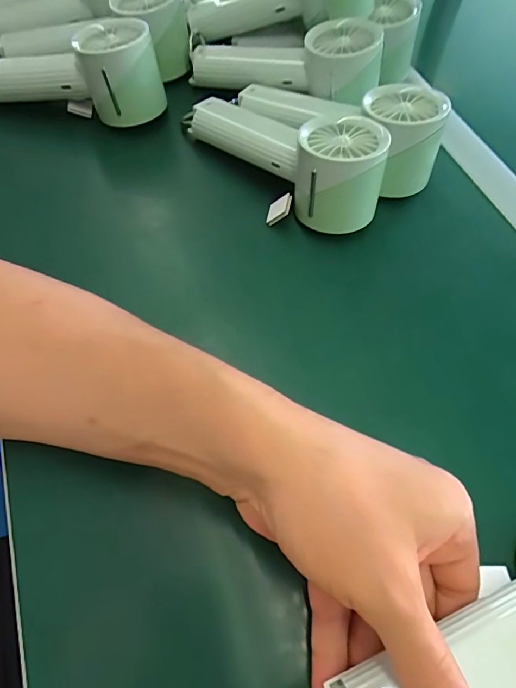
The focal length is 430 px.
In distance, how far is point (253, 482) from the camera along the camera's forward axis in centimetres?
17.9

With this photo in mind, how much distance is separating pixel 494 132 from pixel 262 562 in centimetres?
142.3

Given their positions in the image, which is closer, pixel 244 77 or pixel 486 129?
pixel 244 77

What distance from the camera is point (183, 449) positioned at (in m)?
0.189

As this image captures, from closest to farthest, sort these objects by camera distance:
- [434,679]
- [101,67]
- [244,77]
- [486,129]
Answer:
1. [434,679]
2. [101,67]
3. [244,77]
4. [486,129]

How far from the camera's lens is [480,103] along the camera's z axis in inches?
46.02

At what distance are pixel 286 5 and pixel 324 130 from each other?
0.543ft

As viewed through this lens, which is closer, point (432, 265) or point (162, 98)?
point (432, 265)

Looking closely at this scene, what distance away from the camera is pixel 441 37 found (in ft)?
3.116

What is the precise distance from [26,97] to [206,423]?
1.225 ft

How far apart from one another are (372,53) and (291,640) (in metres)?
0.401

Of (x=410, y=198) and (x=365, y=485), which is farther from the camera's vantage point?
(x=410, y=198)

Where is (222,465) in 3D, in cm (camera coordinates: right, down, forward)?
(-1.5, 5.2, 18.5)

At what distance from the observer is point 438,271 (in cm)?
36.4

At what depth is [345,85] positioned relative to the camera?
0.363 metres

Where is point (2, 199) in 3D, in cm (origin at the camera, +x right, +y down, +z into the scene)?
(-29.1, -16.4, 49.5)

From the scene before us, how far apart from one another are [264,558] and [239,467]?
7.9 centimetres

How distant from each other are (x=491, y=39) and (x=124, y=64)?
1041 mm

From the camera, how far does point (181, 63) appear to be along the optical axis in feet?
1.323

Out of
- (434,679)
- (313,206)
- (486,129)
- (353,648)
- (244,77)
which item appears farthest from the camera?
(486,129)

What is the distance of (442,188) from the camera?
1.121 ft

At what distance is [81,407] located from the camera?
19.7 cm

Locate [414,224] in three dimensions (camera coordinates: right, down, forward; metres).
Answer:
(0.127, -0.097, 0.352)
